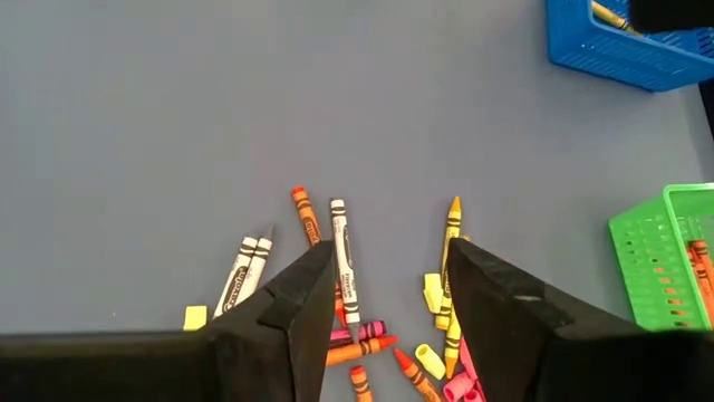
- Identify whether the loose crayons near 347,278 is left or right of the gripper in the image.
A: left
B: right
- A
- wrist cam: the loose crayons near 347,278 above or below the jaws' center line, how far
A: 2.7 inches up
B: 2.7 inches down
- B
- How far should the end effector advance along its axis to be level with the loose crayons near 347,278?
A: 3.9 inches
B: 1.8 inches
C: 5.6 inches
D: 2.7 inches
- A
